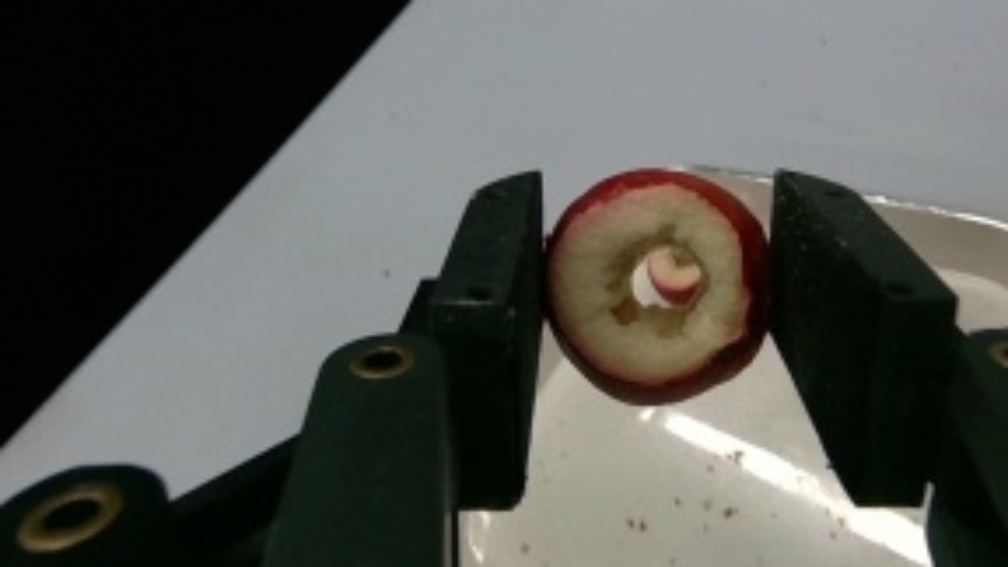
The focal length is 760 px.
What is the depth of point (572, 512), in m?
0.218
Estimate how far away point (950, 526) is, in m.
0.065
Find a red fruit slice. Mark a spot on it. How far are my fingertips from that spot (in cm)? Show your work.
Where the fingertips would meet: pixel (654, 229), depth: about 11.2 cm
Red fruit slice: pixel (607, 334), depth: about 8.2 cm
Ahead = object depth - fingertip depth = 8.2 - 11.2 = -3.0 cm
Right of the fingertips: about -0.7 cm
Down from the fingertips: about 0.9 cm
Distance = sqrt(ahead^2 + right^2 + down^2) = sqrt((-3.0)^2 + (-0.7)^2 + 0.9^2) = 3.2 cm
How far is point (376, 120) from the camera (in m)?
0.475
